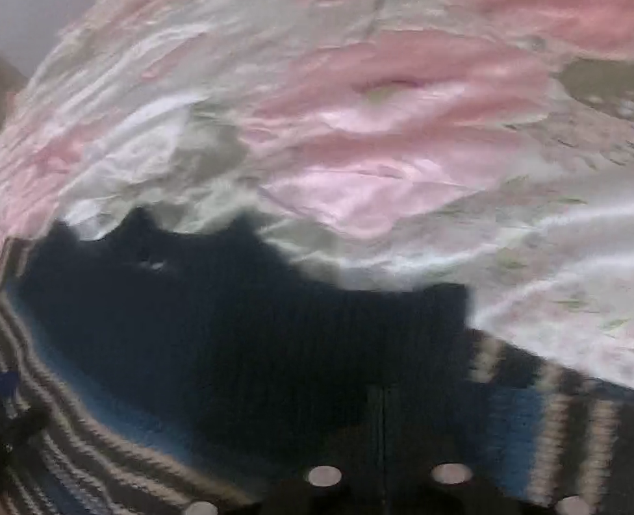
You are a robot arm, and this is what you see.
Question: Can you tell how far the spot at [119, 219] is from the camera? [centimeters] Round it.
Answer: 32

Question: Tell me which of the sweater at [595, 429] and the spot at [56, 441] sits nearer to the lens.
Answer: sweater at [595, 429]

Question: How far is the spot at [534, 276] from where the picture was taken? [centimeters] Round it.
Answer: 16

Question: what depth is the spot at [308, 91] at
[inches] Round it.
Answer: 11

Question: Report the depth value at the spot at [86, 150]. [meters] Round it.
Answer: 0.40

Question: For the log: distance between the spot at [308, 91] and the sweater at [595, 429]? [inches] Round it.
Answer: 11

